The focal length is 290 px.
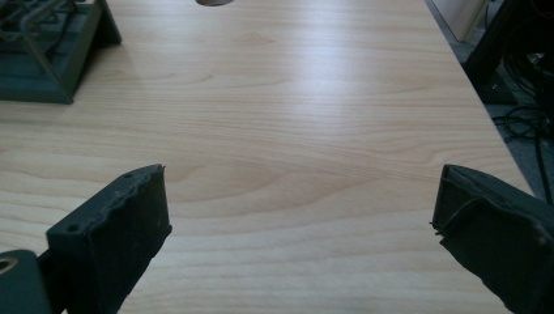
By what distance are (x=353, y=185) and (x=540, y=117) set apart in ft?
5.01

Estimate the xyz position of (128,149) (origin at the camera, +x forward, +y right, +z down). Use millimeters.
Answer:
(189, -99, -5)

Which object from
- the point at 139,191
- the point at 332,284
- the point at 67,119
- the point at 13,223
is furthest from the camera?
the point at 67,119

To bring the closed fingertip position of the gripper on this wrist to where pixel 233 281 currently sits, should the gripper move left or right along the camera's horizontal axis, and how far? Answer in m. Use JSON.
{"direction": "left", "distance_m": 0.029}

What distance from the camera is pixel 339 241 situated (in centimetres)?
14.6

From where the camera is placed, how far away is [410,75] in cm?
23.6

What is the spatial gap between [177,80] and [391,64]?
0.18 m

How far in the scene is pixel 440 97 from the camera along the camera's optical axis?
0.711 feet

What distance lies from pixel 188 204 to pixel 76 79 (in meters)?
0.16

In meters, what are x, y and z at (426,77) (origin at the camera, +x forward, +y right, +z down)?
(0.233, 0.124, -0.065)

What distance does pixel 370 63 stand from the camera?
0.25m

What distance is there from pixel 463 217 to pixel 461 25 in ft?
5.35

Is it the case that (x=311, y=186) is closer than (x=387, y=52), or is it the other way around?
(x=311, y=186)

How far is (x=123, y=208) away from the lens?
0.07 metres

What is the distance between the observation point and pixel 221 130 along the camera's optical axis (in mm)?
199

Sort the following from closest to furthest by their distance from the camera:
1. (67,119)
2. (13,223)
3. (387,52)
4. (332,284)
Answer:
(332,284), (13,223), (67,119), (387,52)

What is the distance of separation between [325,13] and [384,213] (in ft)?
0.81

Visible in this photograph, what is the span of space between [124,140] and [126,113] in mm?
29

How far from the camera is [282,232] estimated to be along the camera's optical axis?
150 mm

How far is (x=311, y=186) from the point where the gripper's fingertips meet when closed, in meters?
0.06

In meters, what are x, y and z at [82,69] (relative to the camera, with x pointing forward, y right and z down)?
(0.252, -0.173, -0.078)

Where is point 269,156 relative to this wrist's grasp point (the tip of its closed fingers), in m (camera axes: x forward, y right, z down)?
(0.071, -0.013, -0.007)

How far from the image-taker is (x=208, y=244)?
146 mm

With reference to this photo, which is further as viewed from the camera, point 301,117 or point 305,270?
point 301,117

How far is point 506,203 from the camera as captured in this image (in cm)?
6.6

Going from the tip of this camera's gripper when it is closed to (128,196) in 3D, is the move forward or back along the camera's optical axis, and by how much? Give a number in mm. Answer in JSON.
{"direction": "back", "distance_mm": 42}

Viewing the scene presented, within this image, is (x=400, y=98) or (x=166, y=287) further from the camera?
(x=400, y=98)
